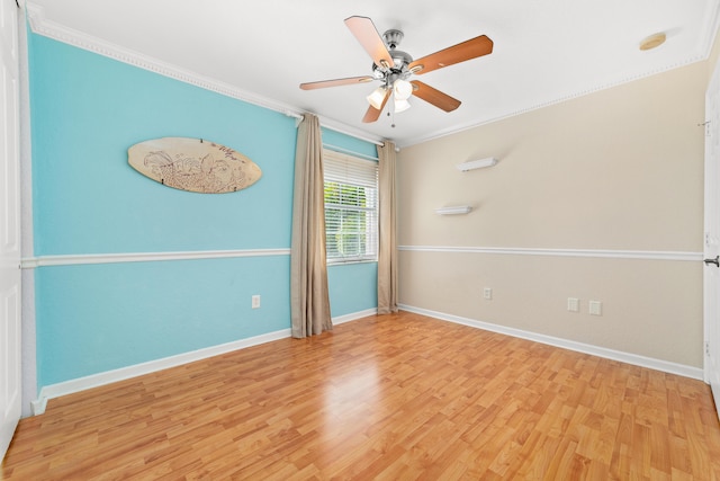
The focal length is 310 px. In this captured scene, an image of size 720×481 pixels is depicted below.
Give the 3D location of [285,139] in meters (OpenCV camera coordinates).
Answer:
(-0.81, -1.10, 3.30)

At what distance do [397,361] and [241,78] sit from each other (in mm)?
2885

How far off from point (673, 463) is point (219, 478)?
7.07ft

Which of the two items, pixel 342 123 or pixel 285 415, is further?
pixel 342 123

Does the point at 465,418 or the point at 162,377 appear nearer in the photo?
the point at 465,418

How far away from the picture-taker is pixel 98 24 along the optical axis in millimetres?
2059

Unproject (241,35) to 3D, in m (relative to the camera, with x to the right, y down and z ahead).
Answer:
(-0.84, -1.45, 2.16)

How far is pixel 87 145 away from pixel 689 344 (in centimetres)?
479

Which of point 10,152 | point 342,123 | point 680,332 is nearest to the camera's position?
point 10,152

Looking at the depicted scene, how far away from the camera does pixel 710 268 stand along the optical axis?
215 cm

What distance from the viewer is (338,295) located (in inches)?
152

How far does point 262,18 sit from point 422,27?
1058 mm

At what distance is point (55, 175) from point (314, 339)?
8.12 ft

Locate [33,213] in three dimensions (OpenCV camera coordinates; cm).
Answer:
(-209, -17, 195)

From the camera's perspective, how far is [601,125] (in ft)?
9.19

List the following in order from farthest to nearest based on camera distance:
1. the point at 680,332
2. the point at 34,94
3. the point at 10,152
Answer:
the point at 680,332, the point at 34,94, the point at 10,152

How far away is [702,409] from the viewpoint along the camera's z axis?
1.93 metres

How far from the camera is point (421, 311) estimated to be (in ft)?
14.0

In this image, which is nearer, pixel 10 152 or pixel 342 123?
pixel 10 152

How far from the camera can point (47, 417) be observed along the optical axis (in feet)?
6.03

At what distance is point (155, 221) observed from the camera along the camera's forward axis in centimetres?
248

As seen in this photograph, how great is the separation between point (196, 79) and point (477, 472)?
3.42 m

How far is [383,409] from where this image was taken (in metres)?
1.94
